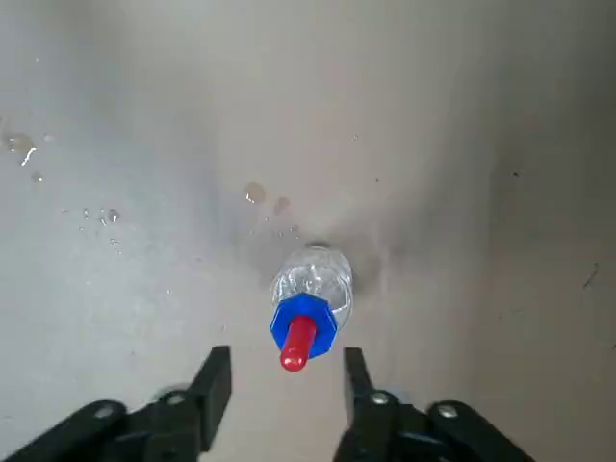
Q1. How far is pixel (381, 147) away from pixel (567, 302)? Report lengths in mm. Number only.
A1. 188

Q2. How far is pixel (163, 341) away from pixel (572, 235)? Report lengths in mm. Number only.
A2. 343

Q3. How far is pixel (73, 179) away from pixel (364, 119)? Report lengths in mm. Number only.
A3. 246

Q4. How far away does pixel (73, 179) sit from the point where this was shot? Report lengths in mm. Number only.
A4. 313

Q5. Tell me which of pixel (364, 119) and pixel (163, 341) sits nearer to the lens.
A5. pixel (364, 119)

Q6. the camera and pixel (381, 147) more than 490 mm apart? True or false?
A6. false

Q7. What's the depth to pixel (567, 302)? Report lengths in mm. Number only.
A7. 287

